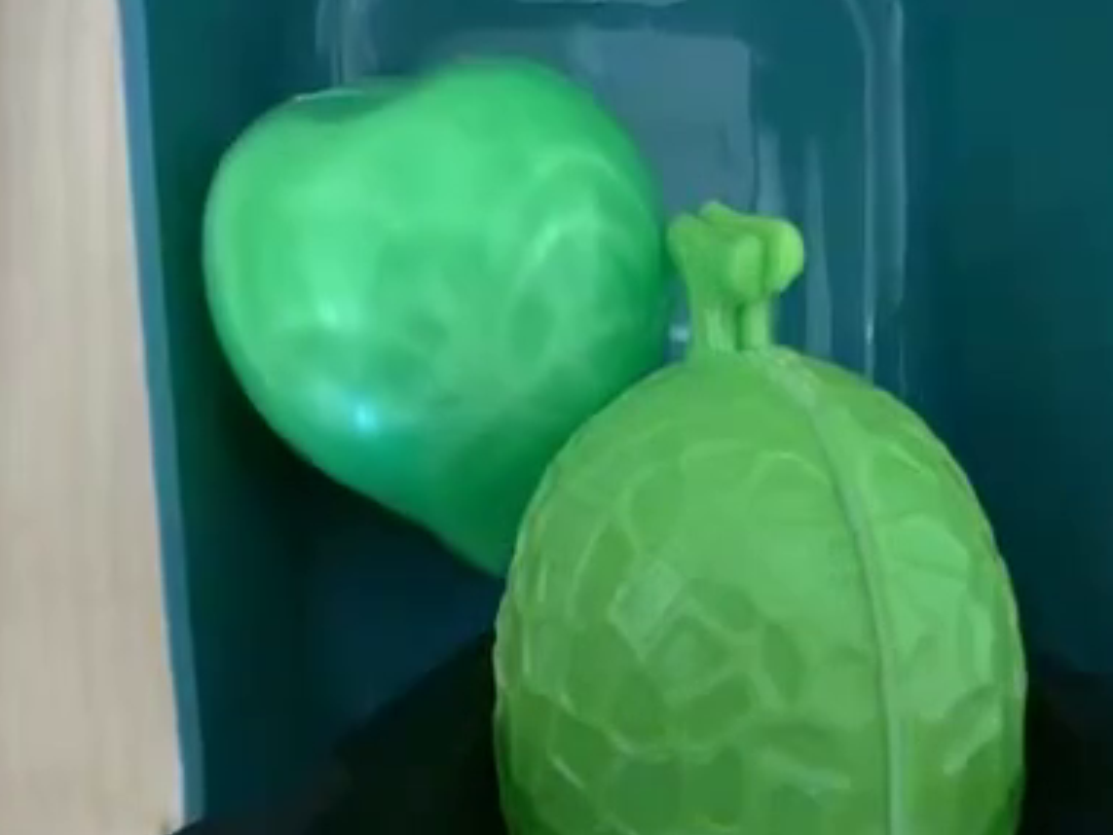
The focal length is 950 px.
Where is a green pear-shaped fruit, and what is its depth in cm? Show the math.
Location: (436, 223)
Opposite edges: (299, 449), (573, 85)
Span in pixels = sqrt((573 - 299)^2 + (449 - 85)^2) = 456 px
Real span ≈ 4.6 cm
Distance from the camera = focal length * real span / span in pixels = 950 * 4.6 / 456 = 9.6 cm
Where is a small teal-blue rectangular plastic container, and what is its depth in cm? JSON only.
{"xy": [1012, 129], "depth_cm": 11.5}
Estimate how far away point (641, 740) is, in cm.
7.1
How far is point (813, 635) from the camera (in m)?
0.068
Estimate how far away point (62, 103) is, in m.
0.119
